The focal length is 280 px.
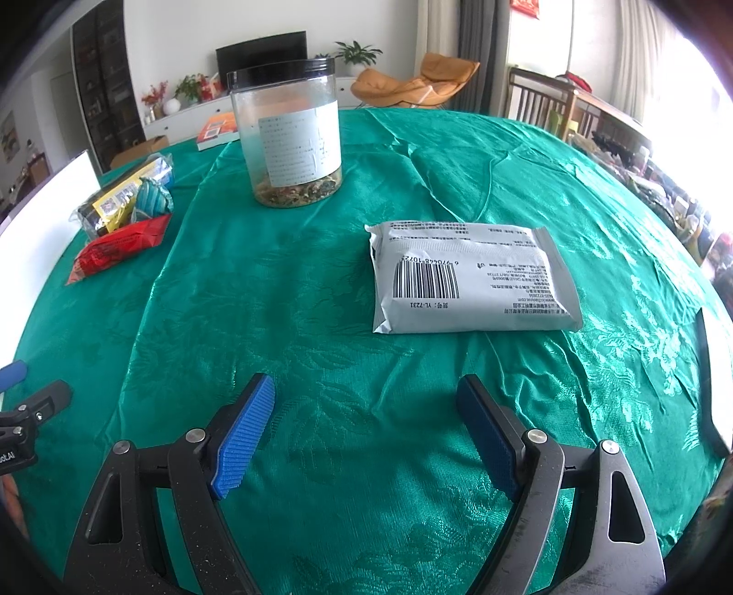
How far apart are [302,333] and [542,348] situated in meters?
0.124

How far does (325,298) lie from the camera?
0.151 meters

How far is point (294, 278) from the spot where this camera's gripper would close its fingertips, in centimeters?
7.2

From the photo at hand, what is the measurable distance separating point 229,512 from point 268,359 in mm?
74

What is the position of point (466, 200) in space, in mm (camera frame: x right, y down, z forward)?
(88, -87, 216)

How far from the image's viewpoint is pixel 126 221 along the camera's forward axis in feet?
0.635

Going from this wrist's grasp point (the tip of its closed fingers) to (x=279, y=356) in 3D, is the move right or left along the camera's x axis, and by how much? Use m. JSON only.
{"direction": "left", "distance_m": 0.040}

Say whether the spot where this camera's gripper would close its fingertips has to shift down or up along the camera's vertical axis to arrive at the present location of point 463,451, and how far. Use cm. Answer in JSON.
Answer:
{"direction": "down", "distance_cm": 2.3}

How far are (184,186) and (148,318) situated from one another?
20.2 cm

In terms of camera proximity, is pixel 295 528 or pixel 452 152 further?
pixel 452 152

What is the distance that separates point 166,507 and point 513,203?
0.322m

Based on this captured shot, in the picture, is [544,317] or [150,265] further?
[150,265]

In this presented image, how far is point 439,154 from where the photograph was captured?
288 mm

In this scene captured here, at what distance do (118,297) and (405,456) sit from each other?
219 mm

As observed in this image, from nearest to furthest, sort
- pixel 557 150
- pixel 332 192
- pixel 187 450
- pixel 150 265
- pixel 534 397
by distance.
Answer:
pixel 187 450, pixel 534 397, pixel 150 265, pixel 332 192, pixel 557 150

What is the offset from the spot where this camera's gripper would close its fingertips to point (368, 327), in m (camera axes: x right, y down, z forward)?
(0.002, -0.025, 0.010)

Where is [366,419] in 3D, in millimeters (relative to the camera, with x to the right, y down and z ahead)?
(2, 48, 109)

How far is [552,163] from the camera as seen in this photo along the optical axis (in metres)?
0.314

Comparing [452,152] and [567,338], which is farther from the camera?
[452,152]

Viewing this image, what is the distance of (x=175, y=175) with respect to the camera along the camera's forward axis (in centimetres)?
29.5

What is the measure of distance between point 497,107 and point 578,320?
98.75 inches

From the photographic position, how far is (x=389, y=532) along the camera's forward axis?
79 millimetres

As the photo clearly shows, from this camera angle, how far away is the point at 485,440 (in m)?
0.080

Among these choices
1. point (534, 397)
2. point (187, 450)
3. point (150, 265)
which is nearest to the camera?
point (187, 450)

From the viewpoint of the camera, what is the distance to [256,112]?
0.155m

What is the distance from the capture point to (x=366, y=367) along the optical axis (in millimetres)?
125

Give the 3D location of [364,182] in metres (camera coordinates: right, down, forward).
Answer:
(0.002, -0.108, 0.237)
